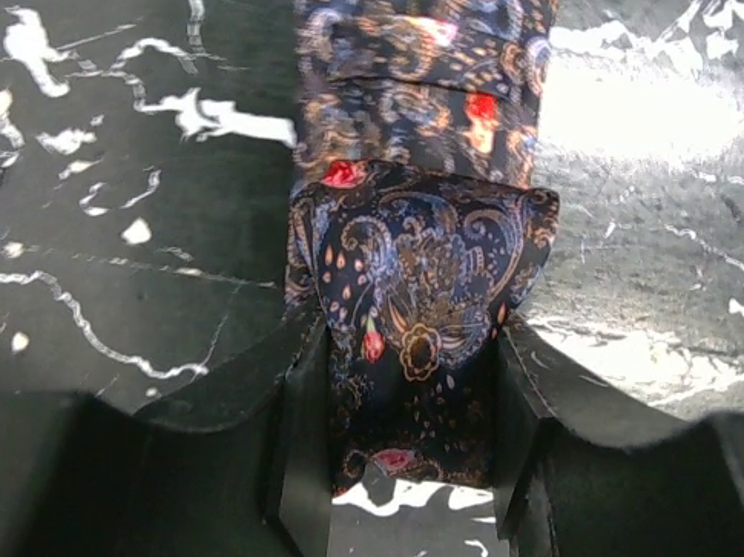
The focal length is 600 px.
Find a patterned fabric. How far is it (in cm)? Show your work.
Pixel: (418, 260)
Edges: (379, 465), (432, 172)
Span in pixels = √((432 − 379)² + (465 − 172)²) = 298 px
Actual span ≈ 5.8 cm
Distance from the camera = focal length × actual span / span in pixels = 600 × 5.8 / 298 = 11.7 cm
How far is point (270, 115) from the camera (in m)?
0.16
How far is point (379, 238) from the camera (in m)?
0.11
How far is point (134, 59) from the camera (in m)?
0.15
